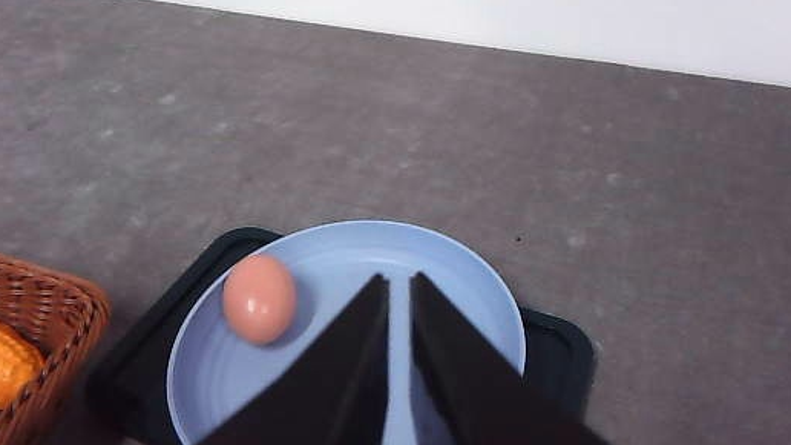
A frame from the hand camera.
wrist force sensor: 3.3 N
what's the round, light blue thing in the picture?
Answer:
it's a plate.
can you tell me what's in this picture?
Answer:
a gripper is over a light blue plate with a brownish-pink egg on it, set on a black tray on a grey surface, with part of a brown woven basket holding something orange at the left.
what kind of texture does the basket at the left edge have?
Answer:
it has a woven, wicker-like texture.
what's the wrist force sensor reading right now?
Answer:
the wrist force sensor reads 3.3 N.
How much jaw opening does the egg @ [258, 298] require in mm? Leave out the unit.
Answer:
43
